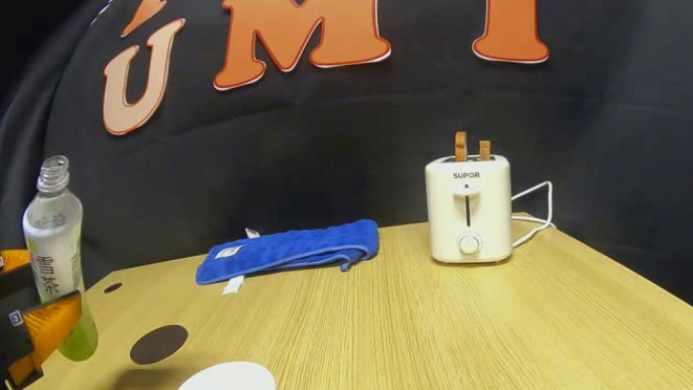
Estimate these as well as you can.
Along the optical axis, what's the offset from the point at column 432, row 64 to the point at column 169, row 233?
The point at column 169, row 233 is farther by 0.134 meters.

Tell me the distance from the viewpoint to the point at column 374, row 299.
It's roughly 0.416 meters from the lens.

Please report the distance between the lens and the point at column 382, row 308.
Its depth is about 0.387 meters.

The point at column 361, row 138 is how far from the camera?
That's 0.718 meters.

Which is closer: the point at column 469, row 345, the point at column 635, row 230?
Closer: the point at column 469, row 345

